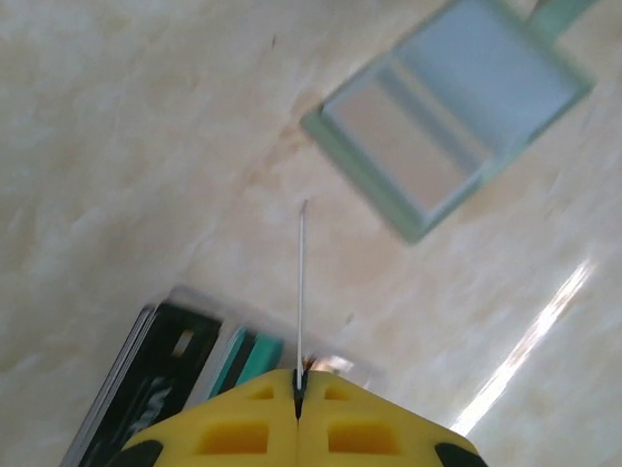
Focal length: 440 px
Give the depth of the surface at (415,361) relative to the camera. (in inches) 9.9 in
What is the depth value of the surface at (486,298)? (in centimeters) 25.9 cm
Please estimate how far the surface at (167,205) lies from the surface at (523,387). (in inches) 9.2 in
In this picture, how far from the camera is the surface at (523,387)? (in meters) 0.250 m
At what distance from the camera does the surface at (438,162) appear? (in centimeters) 26.8 cm
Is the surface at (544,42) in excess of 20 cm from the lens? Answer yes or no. yes
